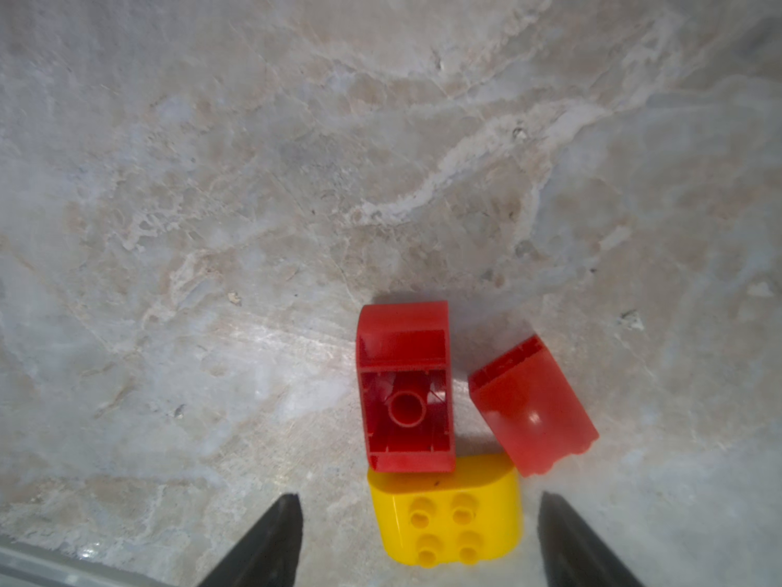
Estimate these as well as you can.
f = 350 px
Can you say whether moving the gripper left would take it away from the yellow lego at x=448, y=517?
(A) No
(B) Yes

(B)

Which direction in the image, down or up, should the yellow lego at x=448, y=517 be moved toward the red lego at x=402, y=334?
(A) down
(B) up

(B)

